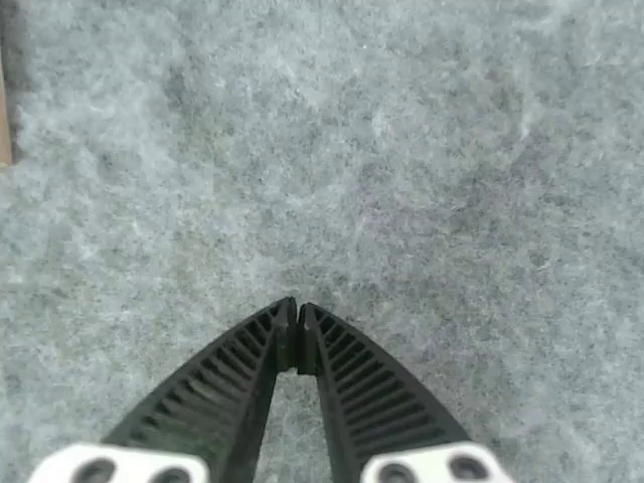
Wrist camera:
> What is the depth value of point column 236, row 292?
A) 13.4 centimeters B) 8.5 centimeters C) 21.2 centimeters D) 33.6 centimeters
A) 13.4 centimeters
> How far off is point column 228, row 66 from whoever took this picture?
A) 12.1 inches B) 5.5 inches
B) 5.5 inches
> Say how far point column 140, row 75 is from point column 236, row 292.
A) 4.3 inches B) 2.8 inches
B) 2.8 inches
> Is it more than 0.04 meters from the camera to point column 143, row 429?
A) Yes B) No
A) Yes
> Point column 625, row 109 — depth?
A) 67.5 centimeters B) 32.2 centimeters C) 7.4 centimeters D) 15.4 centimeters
D) 15.4 centimeters
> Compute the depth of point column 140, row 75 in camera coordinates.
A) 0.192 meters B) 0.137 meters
B) 0.137 meters
